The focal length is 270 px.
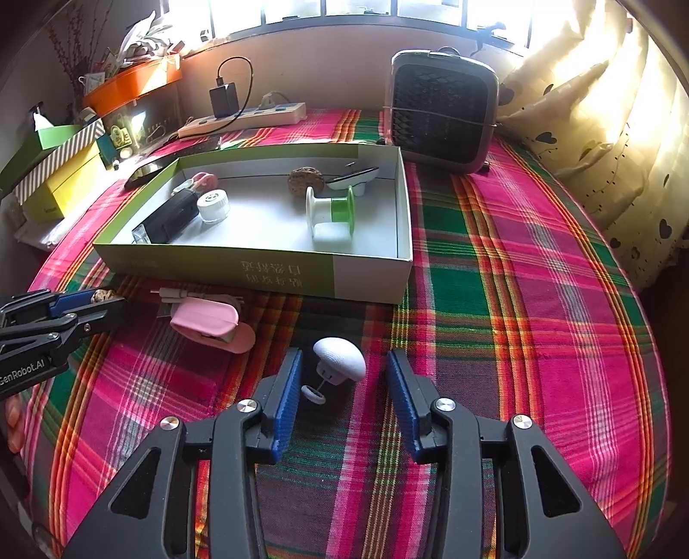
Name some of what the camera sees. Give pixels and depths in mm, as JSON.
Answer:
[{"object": "plaid table", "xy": [495, 301], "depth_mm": 149}, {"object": "white mushroom-shaped knob", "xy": [340, 359], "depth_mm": 108}, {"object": "pink case", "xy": [207, 320], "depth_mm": 117}]

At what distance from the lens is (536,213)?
21.8cm

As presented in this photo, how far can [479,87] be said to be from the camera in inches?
6.70

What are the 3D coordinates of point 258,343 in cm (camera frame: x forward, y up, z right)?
(13.5, -3.0, -4.5)

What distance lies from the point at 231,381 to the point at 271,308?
1.88 inches

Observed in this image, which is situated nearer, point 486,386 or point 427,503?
point 427,503

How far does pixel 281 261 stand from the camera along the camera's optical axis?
0.428 ft

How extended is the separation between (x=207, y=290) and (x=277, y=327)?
0.06 meters

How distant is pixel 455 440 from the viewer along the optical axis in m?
0.06

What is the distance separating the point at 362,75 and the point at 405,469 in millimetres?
597

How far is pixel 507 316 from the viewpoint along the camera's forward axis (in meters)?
0.14

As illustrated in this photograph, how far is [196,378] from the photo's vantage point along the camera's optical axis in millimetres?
121

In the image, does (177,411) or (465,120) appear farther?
(465,120)

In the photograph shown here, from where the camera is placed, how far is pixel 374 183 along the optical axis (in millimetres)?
229

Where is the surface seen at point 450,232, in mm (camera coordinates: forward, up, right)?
(191, 43, 84)

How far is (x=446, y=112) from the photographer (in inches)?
7.97

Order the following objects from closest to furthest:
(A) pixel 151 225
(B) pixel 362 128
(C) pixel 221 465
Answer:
(C) pixel 221 465, (A) pixel 151 225, (B) pixel 362 128

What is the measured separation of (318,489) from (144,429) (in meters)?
0.10
